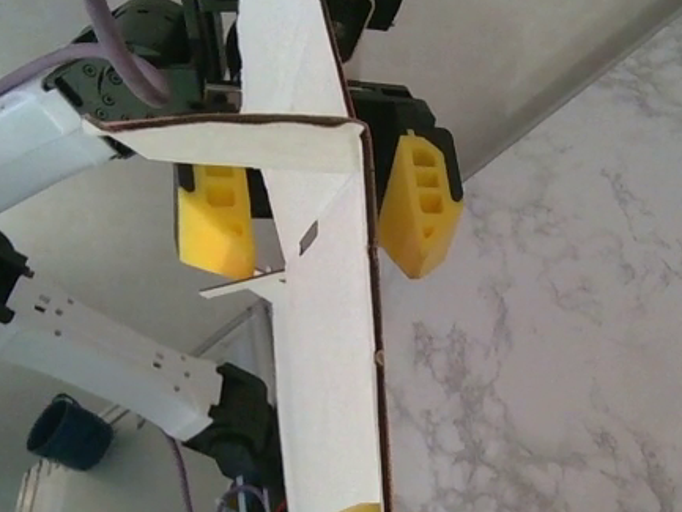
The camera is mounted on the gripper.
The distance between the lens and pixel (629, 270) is 56 cm.
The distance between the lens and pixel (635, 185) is 61 cm.
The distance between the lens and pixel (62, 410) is 93 cm.
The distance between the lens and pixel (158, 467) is 84 cm.
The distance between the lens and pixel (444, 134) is 28 cm.
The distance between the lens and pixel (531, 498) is 48 cm.
